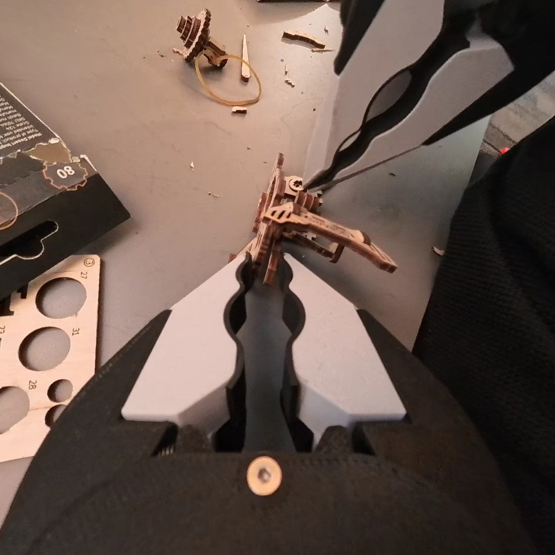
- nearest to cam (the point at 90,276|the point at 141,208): the point at 90,276
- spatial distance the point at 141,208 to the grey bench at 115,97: 9cm
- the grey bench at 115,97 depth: 19cm
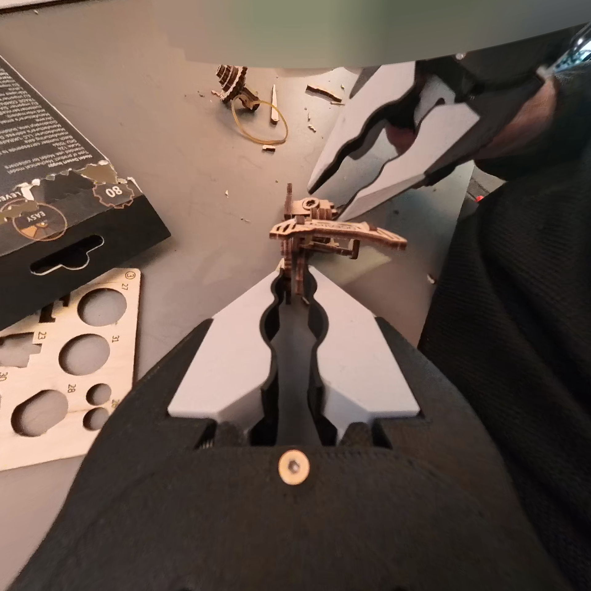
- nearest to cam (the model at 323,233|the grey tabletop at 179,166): the model
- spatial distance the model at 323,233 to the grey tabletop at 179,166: 14cm
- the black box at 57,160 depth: 13cm
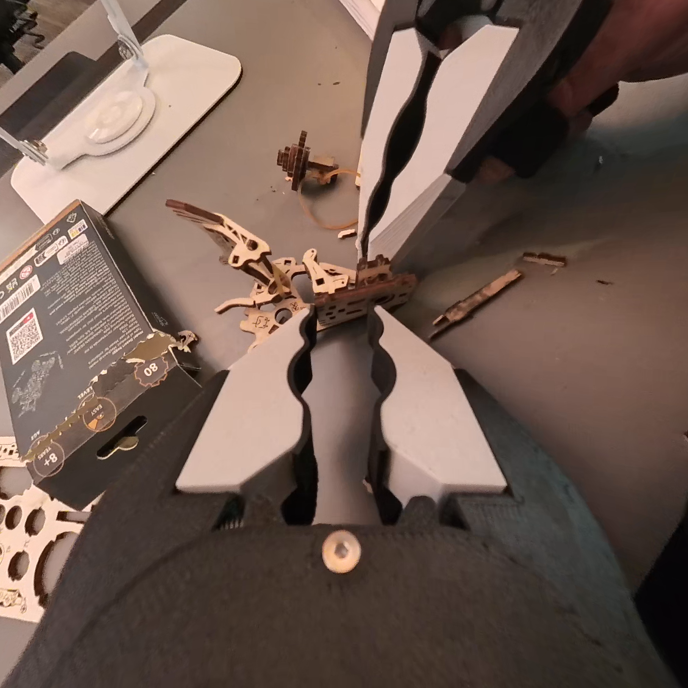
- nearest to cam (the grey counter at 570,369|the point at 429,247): the grey counter at 570,369
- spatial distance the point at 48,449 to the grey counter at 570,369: 26cm
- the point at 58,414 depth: 16cm
